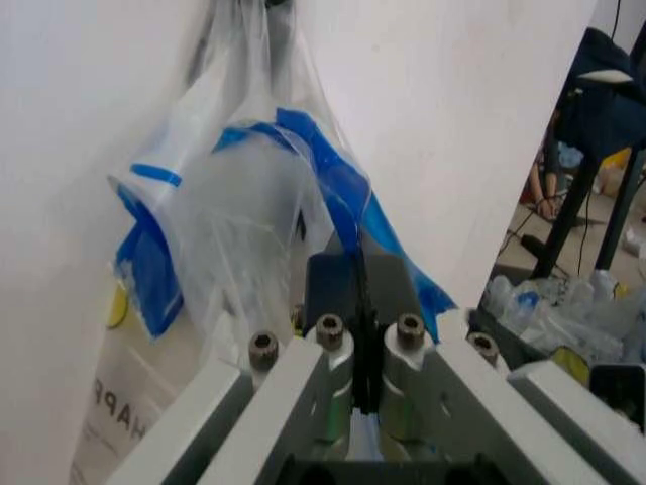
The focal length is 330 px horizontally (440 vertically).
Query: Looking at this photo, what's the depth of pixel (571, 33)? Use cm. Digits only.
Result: 47.4
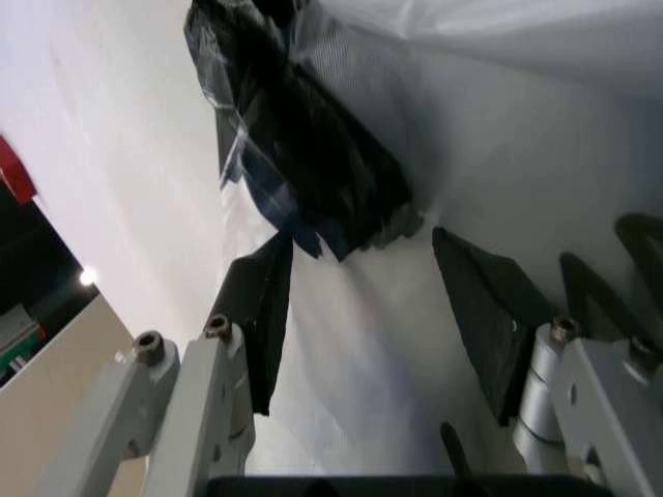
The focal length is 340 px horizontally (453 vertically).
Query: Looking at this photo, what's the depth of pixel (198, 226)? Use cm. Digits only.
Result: 28.9
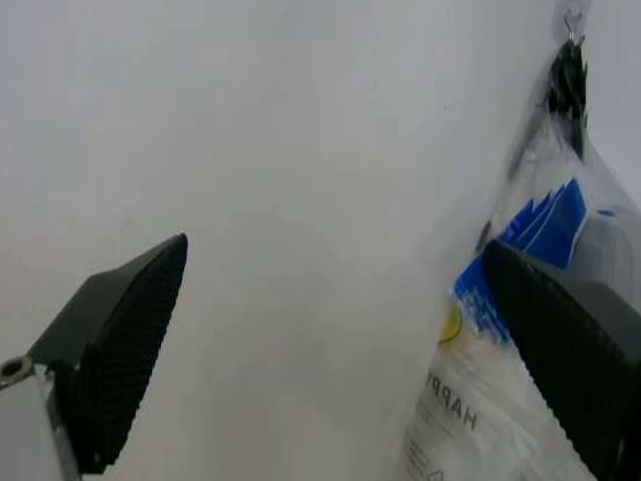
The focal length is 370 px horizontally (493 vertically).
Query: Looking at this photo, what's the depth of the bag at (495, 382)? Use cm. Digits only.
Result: 41.0
